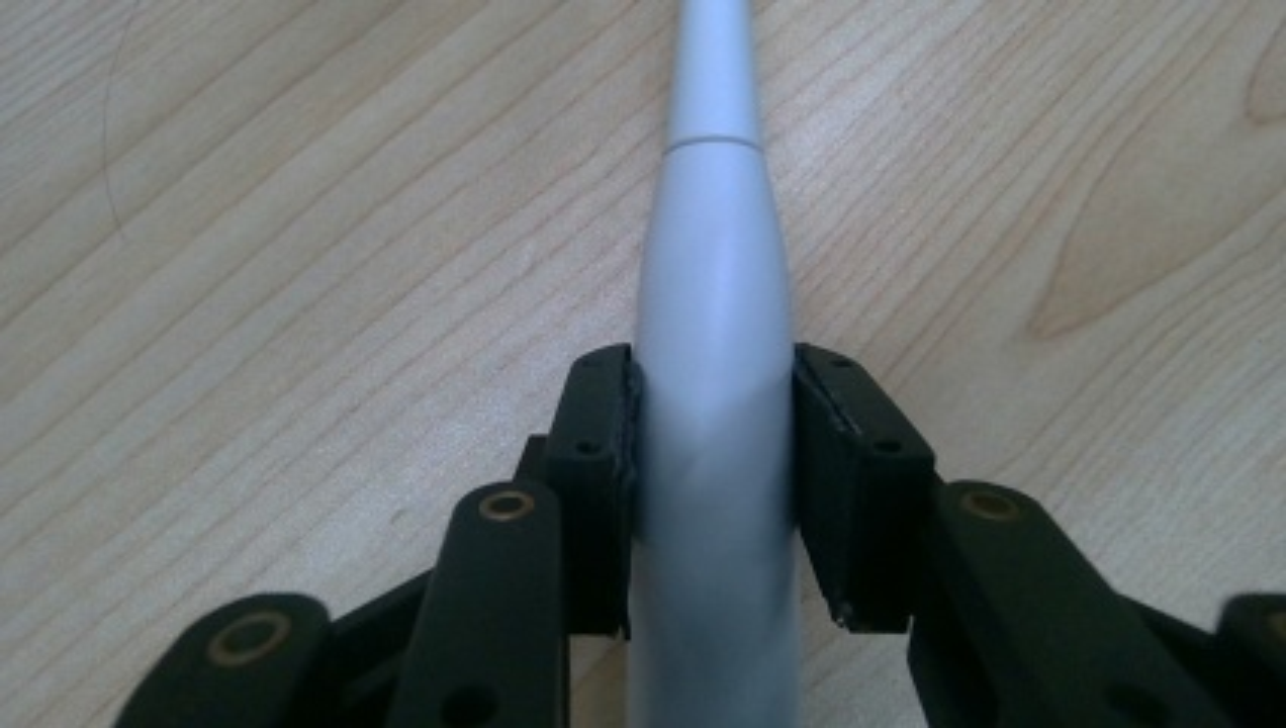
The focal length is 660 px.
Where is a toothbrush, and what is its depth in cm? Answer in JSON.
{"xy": [711, 586], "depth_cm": 8.5}
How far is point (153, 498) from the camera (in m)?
0.111
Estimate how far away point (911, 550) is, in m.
0.074
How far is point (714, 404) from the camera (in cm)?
8.7
